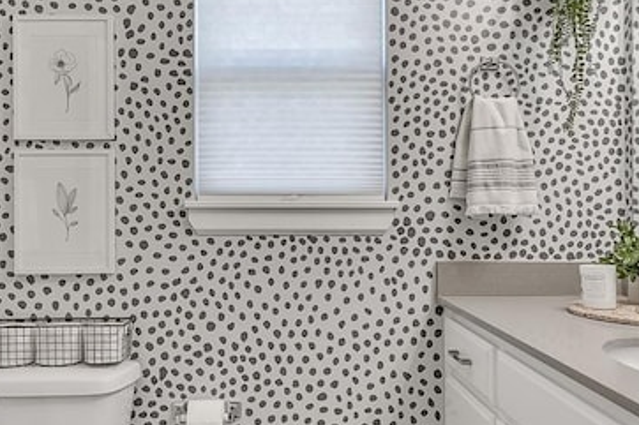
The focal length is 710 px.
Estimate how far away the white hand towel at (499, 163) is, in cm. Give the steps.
Edges: (494, 95), (494, 216)
Physical size: about 37.5 cm
Apparent size = 216 - 95 = 121 px
Distance = focal length * physical size / apparent size = 710 * 37.5 / 121 = 220.0 cm
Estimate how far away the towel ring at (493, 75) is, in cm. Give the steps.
Edges: (467, 80), (518, 80)
Physical size: about 16.6 cm
Apparent size = 518 - 467 = 51 px
Distance = focal length * physical size / apparent size = 710 * 16.6 / 51 = 231.1 cm
